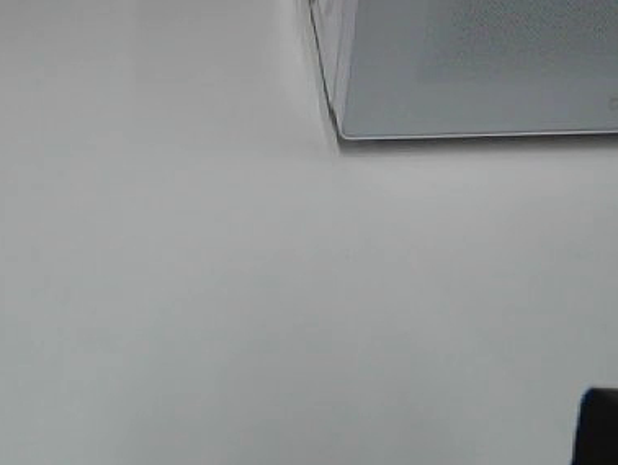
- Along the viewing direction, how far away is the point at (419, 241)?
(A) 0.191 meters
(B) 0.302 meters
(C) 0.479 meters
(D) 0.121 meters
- C
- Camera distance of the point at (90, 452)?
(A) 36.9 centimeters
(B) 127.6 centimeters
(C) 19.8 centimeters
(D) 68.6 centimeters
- A
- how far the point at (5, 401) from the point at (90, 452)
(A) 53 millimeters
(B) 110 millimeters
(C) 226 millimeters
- A
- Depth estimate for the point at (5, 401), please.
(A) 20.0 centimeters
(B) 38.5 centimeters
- B
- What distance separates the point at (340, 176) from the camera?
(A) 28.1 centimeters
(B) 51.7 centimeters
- B
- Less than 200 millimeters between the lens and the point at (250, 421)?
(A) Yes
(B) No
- B
